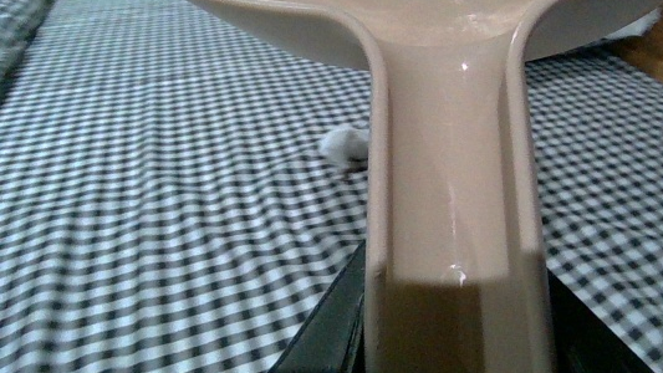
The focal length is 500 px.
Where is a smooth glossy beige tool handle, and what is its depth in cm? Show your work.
Location: (457, 325)
Opposite edges: (369, 250), (540, 237)
Apparent span = √((540 − 369)² + (250 − 237)²) = 171 px
Physical span ≈ 2.6 cm
Depth = focal length × physical span ÷ apparent span = 500 × 2.6 ÷ 171 = 7.6 cm
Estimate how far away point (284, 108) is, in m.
0.74
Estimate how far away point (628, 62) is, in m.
0.97
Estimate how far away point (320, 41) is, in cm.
10.8
